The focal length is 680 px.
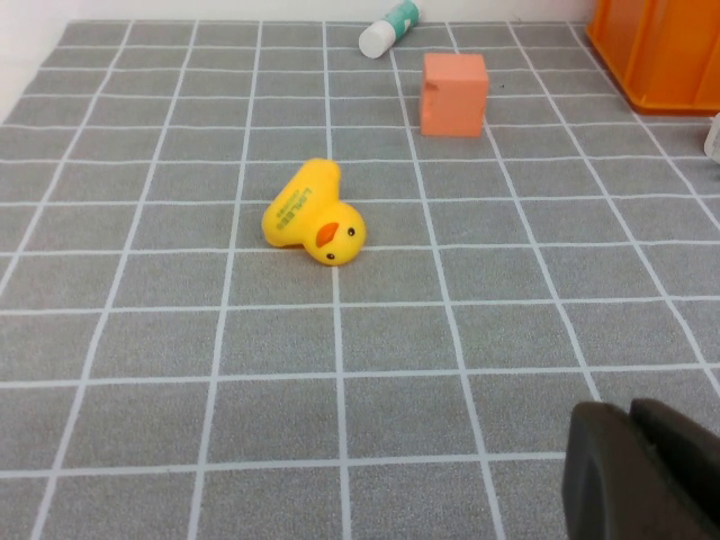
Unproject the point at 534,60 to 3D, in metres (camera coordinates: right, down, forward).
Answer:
(0.129, -0.163, 0.497)

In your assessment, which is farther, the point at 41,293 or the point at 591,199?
the point at 591,199

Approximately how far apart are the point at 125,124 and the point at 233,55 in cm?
11.5

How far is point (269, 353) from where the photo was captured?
27.9cm

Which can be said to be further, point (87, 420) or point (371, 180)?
point (371, 180)

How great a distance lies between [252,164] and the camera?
38.5cm

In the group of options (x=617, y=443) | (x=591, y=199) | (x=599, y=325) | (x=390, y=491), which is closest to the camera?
(x=617, y=443)

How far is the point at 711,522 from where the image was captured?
77mm

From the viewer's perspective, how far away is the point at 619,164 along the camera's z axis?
1.284ft

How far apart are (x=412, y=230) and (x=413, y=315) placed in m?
0.06

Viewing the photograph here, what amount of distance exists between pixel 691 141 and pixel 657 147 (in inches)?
0.97

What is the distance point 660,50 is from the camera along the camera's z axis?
417mm

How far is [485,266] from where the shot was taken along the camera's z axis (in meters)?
0.32

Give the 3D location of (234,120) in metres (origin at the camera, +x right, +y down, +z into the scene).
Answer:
(-0.075, -0.102, 0.422)

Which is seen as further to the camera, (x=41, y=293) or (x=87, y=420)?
(x=41, y=293)

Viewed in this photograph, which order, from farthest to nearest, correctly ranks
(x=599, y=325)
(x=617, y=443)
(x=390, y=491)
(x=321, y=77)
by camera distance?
(x=321, y=77) → (x=599, y=325) → (x=390, y=491) → (x=617, y=443)

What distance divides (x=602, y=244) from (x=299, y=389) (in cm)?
17.0

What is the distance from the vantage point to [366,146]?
0.40 meters

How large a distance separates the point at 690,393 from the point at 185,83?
0.36 metres

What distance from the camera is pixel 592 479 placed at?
0.10 m

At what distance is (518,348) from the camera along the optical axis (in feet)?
0.93

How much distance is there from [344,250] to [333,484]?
4.50 inches

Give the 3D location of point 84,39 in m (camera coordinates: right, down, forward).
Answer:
(-0.200, -0.181, 0.507)
